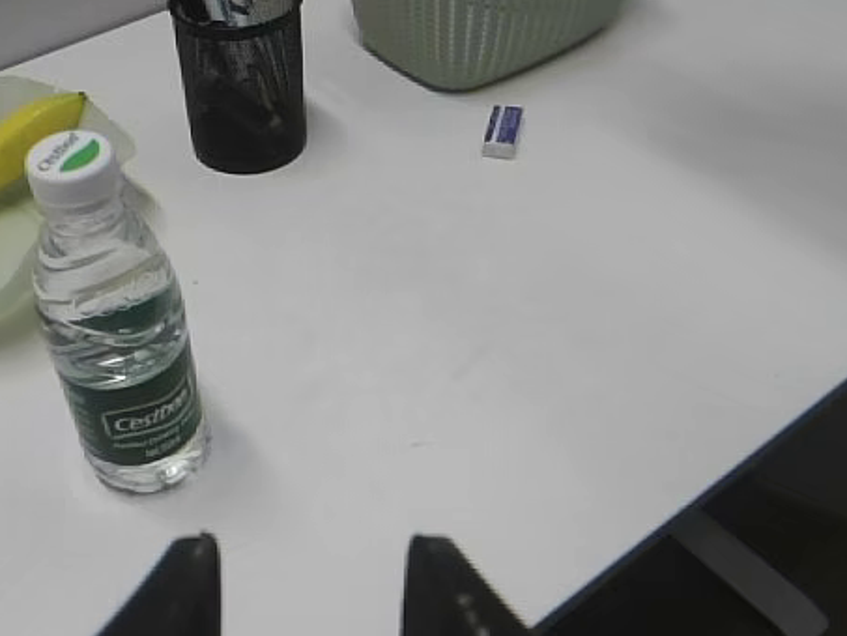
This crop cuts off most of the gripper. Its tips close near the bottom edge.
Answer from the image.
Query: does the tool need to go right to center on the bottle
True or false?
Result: false
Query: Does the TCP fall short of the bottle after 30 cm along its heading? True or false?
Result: false
